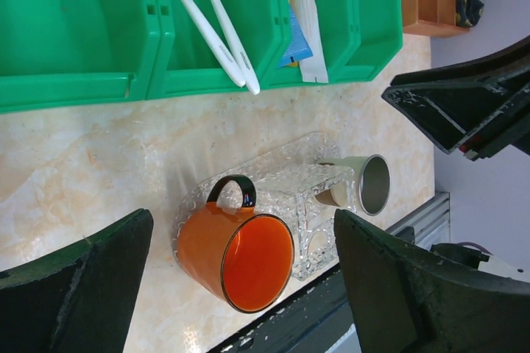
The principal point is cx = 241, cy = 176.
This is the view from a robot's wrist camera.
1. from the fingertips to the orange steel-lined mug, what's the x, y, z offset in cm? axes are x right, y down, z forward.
(-1.0, 3.7, 10.8)
